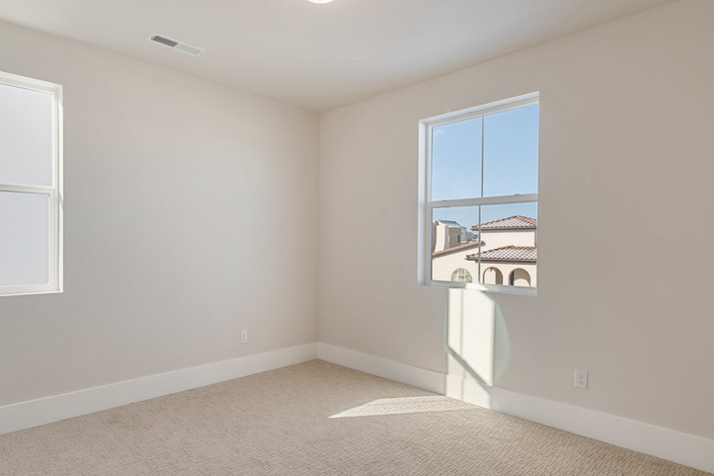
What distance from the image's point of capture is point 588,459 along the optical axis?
2802 mm

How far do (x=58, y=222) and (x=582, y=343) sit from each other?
12.9ft

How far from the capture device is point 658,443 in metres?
2.87

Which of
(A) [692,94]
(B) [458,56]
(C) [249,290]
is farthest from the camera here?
(C) [249,290]

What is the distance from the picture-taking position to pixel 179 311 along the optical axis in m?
3.87

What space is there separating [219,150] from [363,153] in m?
1.49

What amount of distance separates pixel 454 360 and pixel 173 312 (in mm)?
2528

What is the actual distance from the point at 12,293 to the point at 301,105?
3.26 metres

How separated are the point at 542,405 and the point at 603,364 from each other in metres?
0.55

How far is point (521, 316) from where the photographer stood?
3472 mm

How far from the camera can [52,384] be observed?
3097 millimetres

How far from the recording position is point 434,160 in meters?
4.27

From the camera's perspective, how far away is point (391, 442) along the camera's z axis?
2949 millimetres

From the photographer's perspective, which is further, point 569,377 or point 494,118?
point 494,118

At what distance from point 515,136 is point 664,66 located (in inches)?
40.4

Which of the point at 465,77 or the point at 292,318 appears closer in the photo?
the point at 465,77

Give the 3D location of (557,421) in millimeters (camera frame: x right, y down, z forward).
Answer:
(1441, 1332, 3276)

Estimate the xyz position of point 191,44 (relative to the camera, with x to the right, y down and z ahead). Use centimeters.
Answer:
(-130, -150, 336)

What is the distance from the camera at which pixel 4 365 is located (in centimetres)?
288

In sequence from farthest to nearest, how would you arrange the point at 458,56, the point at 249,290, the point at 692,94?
the point at 249,290 → the point at 458,56 → the point at 692,94

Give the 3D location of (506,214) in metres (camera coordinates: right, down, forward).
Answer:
(1.21, -0.19, 3.71)

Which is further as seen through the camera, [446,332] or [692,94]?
[446,332]

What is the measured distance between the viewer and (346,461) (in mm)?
2664
